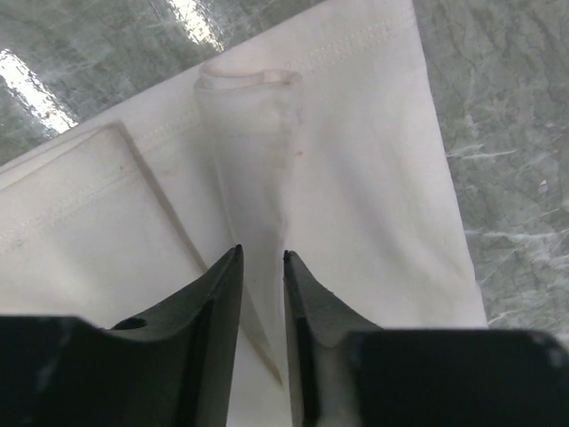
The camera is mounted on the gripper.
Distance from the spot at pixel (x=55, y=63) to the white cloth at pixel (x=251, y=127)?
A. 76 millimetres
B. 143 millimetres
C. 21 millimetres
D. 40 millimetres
A. 76 millimetres
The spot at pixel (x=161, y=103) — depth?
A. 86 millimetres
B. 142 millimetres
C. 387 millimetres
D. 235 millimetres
B. 142 millimetres
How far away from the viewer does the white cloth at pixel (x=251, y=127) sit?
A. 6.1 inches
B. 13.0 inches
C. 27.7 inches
A. 6.1 inches
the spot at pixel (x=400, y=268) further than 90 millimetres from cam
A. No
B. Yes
B. Yes
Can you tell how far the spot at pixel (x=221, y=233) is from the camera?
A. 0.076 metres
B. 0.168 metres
B. 0.168 metres
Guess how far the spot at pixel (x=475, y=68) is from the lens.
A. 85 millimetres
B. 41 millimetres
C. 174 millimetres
C. 174 millimetres
